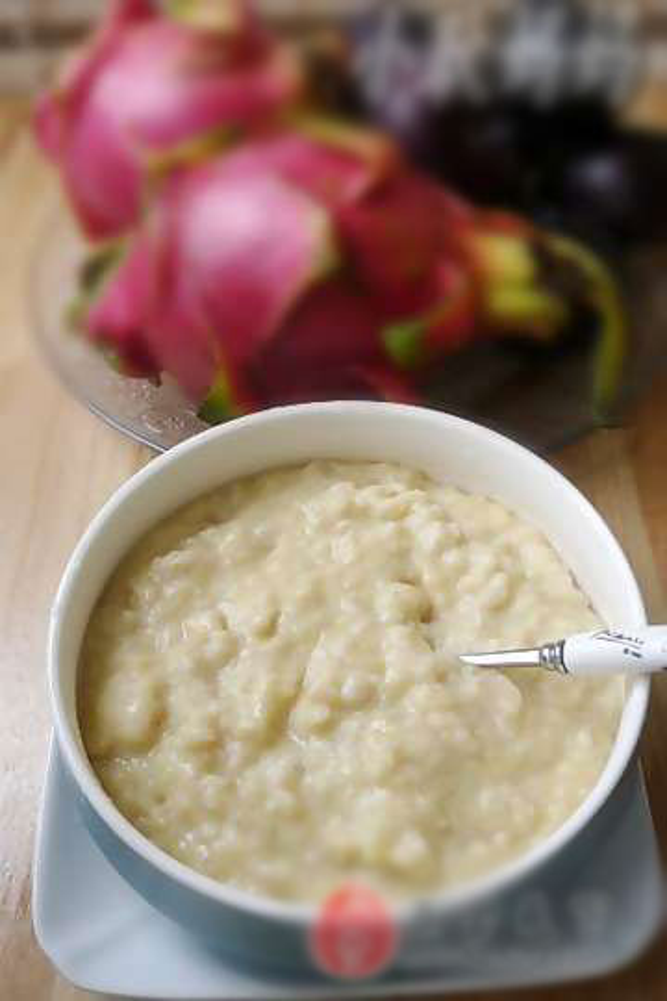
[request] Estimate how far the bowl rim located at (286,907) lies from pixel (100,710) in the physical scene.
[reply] ~7 cm
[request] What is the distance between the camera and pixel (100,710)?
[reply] ~41 cm
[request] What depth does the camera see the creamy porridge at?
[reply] ~41 cm
